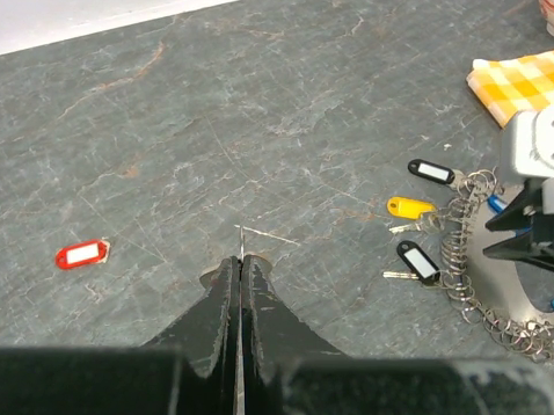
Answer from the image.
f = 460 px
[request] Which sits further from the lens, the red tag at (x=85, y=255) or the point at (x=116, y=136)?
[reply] point at (x=116, y=136)
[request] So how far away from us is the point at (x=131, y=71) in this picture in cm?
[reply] 57.5
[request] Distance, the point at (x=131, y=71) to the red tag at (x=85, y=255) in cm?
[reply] 26.9
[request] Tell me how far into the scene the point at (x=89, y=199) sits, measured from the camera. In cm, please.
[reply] 46.5
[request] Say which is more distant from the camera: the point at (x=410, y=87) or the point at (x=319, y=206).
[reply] point at (x=410, y=87)
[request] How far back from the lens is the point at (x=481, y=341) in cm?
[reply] 39.5
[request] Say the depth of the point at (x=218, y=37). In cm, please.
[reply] 61.5
